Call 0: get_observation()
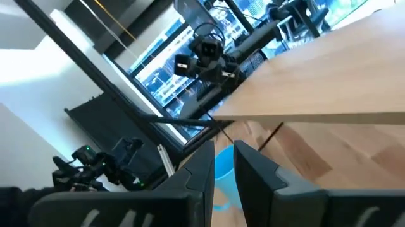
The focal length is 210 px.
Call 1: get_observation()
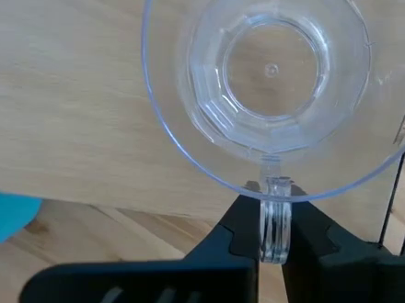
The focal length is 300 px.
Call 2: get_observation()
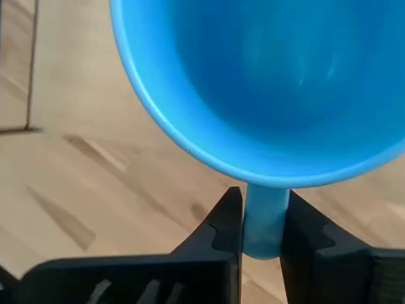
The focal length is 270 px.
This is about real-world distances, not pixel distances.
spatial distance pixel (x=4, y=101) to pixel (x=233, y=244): 431 mm
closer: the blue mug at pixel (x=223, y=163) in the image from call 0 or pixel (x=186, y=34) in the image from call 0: The blue mug at pixel (x=223, y=163) in the image from call 0
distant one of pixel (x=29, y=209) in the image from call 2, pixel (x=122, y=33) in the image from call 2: Pixel (x=29, y=209) in the image from call 2
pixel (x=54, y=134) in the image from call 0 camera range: 2837 mm
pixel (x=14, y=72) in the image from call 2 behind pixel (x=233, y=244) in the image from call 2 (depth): 320 mm
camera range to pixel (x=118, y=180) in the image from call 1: 177 mm
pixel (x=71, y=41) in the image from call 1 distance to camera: 165 mm
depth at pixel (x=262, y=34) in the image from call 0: 1110 mm
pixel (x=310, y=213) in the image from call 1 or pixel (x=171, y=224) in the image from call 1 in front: Pixel (x=310, y=213) in the image from call 1
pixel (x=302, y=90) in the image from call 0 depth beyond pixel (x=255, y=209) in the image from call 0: 164 mm
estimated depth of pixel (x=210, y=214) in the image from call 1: 178 mm
